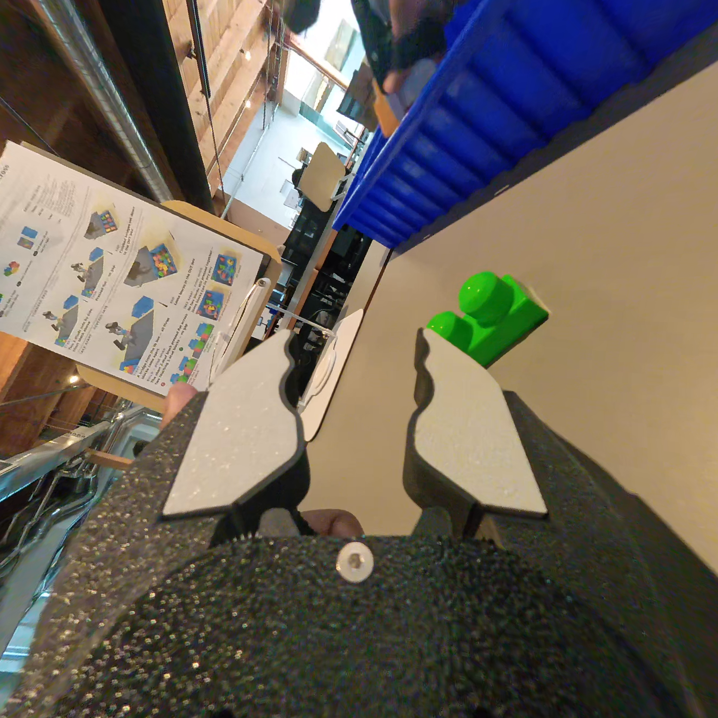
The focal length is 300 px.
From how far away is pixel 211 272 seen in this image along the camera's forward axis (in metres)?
0.508

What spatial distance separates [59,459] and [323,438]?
585.8cm

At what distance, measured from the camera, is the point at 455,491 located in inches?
2.51

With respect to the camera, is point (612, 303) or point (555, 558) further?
point (612, 303)

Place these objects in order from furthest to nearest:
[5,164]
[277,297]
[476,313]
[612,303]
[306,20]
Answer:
[277,297] > [5,164] > [306,20] > [476,313] > [612,303]

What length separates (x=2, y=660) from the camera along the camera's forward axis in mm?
4612

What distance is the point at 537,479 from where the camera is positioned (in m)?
0.066

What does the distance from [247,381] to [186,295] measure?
499mm

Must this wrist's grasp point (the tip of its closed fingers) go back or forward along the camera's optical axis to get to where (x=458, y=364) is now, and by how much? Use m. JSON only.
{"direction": "back", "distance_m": 0.041}

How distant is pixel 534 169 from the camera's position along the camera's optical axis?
0.240m

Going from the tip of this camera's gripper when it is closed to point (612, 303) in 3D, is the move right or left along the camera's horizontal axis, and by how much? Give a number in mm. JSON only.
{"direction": "right", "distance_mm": 118}

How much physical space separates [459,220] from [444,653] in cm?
34.9

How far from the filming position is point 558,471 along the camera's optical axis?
0.222 ft

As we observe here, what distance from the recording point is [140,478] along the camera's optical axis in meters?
0.066

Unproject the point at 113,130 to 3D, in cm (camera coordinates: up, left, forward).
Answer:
(207.1, 222.6, 272.7)

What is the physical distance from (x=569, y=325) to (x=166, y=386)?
0.550 m

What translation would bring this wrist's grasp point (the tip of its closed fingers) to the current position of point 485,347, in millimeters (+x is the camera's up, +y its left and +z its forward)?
(-5, -78, 41)

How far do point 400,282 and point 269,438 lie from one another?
351mm

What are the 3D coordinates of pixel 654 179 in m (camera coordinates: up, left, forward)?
(0.088, -0.144, 0.147)

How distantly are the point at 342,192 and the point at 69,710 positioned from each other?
2240mm

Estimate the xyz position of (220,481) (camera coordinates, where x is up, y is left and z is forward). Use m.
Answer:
(-0.027, 0.030, 0.065)

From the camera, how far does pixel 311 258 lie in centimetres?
239.9

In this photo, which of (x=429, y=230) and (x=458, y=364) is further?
(x=429, y=230)

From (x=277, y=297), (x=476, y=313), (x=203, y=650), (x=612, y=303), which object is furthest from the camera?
(x=277, y=297)

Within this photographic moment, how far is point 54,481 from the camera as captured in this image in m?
4.818

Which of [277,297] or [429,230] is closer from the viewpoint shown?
[429,230]

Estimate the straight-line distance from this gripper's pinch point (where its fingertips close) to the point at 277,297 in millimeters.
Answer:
3631
